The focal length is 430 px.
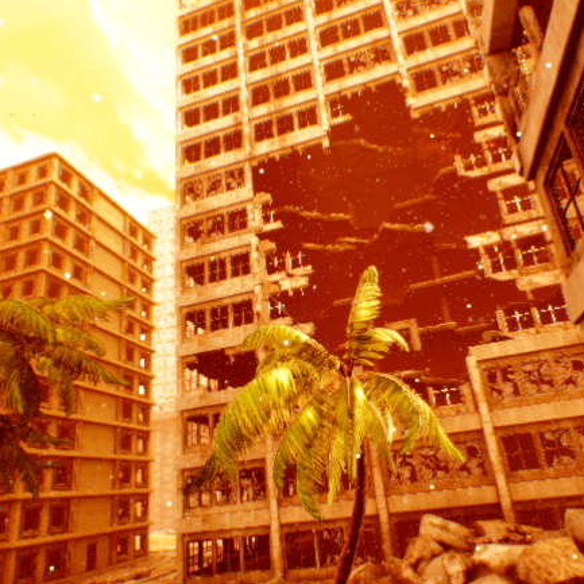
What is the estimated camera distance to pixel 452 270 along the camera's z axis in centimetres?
3152

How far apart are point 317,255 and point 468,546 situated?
18.6m

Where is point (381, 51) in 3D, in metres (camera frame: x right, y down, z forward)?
(5.83, -15.21, 29.50)

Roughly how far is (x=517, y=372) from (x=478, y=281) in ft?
30.1

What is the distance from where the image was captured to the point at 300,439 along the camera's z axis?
8.39 meters

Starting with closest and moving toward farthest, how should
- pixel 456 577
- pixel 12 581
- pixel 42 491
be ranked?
pixel 456 577
pixel 12 581
pixel 42 491

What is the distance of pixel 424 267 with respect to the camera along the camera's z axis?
3066 centimetres

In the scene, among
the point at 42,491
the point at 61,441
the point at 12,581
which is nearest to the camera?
the point at 61,441

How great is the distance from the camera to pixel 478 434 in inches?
701

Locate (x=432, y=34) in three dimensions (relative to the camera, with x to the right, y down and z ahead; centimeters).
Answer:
(889, -1591, 2869)

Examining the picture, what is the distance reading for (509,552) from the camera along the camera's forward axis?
40.3 ft

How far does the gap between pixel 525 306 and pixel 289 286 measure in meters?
12.8

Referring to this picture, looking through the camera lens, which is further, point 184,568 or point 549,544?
point 184,568

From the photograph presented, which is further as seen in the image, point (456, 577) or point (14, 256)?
point (14, 256)

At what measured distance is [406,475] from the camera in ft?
81.0

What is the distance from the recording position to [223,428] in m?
7.66

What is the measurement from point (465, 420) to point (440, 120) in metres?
21.7

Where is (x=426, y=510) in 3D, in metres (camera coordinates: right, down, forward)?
(5.77, 9.36, 17.22)

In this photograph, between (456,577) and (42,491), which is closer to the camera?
(456,577)

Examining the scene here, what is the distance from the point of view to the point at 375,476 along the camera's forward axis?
18228 millimetres

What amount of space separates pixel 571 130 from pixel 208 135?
26.6 metres

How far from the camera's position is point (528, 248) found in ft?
73.0

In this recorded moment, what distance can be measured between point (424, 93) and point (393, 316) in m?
13.8
